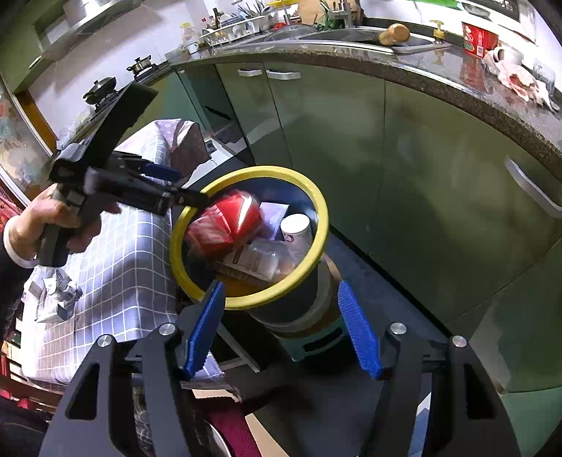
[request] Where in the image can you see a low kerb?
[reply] no low kerb visible
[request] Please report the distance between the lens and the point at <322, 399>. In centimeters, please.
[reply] 63.1 cm
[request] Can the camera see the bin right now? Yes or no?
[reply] yes
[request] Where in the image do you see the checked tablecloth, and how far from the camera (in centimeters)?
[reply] <127, 266>, 25.3 cm
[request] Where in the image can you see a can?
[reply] <226, 226>
